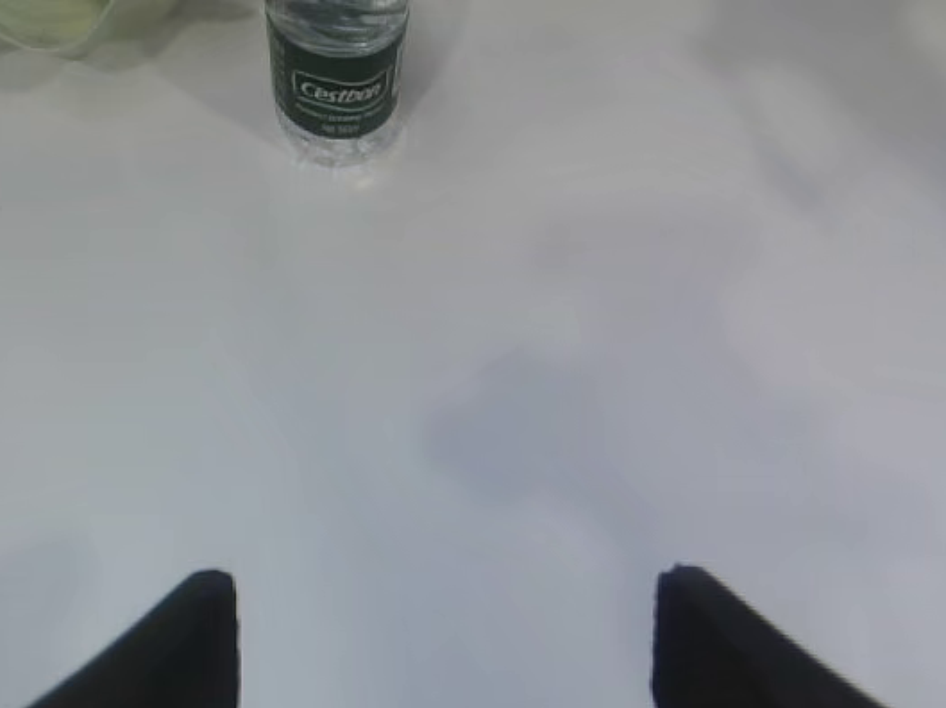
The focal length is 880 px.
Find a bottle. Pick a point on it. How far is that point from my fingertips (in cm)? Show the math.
Where the fingertips would meet: pixel (447, 630), depth ≈ 12.0 cm
Bottle: pixel (337, 49), depth ≈ 35.8 cm
Ahead = object depth − fingertip depth = 35.8 − 12.0 = 23.8 cm
Right of the fingertips ≈ -4.0 cm
Down from the fingertips ≈ -17.3 cm
Total distance = √(ahead² + right² + down²) = √(23.8² + (-4.0)² + (-17.3)²) = 29.7 cm
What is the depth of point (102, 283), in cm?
39.9
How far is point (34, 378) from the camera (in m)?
0.380
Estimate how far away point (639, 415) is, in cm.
40.4
